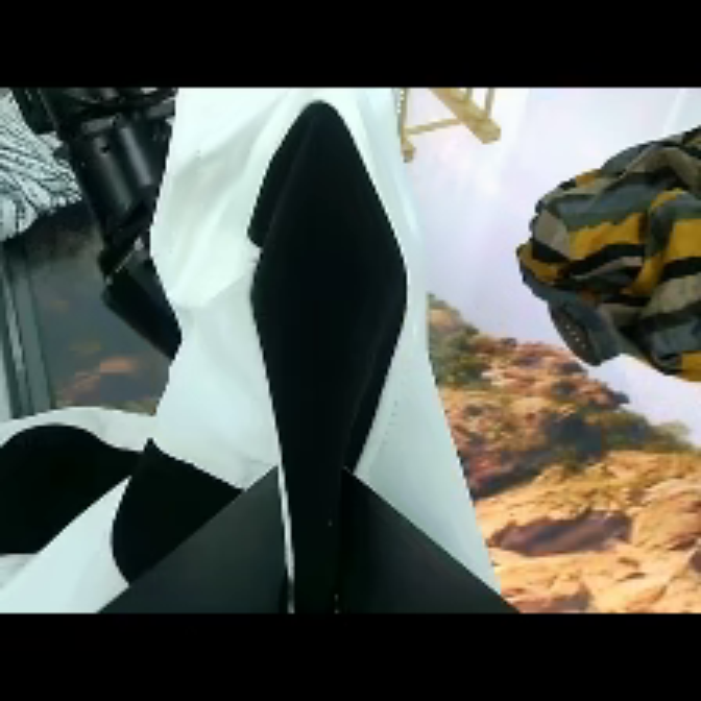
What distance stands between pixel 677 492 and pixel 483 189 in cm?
36.0

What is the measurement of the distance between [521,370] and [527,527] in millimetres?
142

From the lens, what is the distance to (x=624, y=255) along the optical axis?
57.7 centimetres

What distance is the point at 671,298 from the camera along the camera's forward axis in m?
0.555

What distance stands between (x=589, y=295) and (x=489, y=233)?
12.2 centimetres

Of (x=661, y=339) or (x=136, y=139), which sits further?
(x=661, y=339)

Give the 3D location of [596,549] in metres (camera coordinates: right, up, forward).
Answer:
(0.188, -0.103, 0.462)

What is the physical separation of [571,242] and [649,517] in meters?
0.236

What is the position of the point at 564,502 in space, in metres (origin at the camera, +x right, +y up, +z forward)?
(0.176, -0.077, 0.485)

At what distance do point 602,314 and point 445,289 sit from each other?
128mm

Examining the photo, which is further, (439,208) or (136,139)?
(439,208)

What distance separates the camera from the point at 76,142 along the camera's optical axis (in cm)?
36.9

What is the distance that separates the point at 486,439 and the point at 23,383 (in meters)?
0.352

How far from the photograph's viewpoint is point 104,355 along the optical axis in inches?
22.40

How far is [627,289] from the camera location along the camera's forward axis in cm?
57.9

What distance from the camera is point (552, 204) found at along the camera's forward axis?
24.38 inches

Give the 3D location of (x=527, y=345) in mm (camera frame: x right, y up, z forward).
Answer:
(181, 35, 581)

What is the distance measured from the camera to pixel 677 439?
1.711 feet

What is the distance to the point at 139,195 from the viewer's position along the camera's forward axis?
36.4cm

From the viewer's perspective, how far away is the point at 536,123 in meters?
0.795
